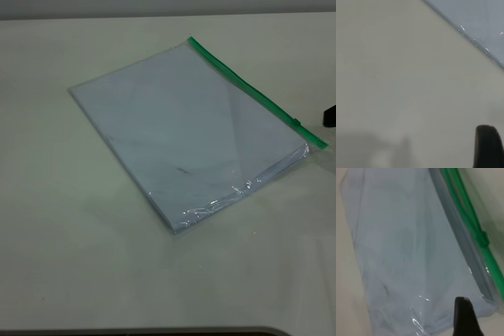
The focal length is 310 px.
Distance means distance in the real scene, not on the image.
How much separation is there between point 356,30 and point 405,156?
0.185 meters

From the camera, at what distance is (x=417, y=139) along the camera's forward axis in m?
0.427

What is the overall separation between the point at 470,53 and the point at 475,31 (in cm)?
3.4

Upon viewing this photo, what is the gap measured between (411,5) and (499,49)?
0.483 ft

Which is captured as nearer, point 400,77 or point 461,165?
point 461,165

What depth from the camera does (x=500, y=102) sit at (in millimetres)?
460

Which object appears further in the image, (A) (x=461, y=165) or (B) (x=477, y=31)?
(B) (x=477, y=31)

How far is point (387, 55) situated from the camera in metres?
0.441

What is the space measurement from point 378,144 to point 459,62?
0.535 ft

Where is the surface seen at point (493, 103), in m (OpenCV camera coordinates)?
(0.108, 0.029, 0.457)

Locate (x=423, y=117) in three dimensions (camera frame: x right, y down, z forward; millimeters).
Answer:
(5, 46, 434)

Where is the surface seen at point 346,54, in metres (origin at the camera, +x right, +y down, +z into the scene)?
(-0.099, -0.040, 0.431)

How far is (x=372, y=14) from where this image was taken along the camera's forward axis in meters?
0.448

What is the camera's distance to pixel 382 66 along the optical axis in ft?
1.433

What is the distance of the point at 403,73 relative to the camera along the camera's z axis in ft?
1.445

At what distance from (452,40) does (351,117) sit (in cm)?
18.2

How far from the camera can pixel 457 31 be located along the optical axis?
0.469m

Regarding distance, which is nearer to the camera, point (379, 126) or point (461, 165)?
point (461, 165)

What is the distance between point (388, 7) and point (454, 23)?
0.331ft

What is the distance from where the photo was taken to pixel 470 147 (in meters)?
0.106

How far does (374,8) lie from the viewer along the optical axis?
1.477 feet
